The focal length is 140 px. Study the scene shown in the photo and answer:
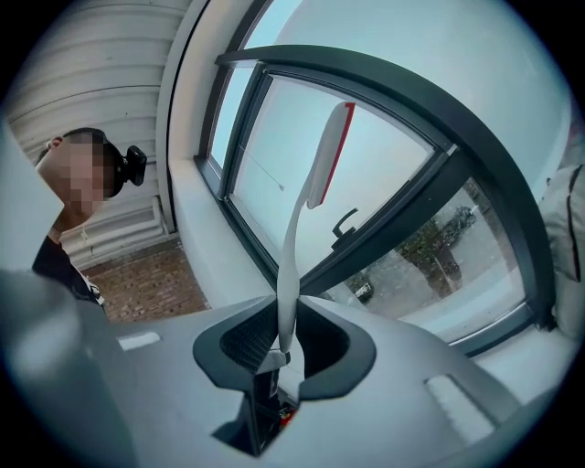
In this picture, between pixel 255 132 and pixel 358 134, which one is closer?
pixel 358 134

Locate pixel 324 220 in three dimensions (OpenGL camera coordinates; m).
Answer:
(0.121, 0.035, -0.530)

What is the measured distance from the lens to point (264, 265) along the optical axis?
0.740 metres

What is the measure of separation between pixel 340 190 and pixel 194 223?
801 mm

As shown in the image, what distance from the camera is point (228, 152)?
26.01 inches

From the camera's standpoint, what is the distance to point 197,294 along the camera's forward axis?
1.254 metres

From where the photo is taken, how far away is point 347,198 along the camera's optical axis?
44.5cm

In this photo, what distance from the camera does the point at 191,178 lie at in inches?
36.09

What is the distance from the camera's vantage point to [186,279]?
128.9cm

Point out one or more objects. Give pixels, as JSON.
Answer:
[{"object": "squeegee", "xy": [324, 163]}]

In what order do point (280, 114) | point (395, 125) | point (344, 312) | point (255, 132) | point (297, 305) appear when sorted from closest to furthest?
1. point (344, 312)
2. point (297, 305)
3. point (395, 125)
4. point (280, 114)
5. point (255, 132)

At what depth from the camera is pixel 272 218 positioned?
730mm

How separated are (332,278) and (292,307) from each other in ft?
1.470

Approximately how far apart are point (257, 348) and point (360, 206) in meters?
0.450

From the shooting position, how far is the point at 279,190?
0.646m

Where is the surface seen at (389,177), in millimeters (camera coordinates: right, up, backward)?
(281, 151, -338)

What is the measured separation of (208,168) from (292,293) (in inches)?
53.04
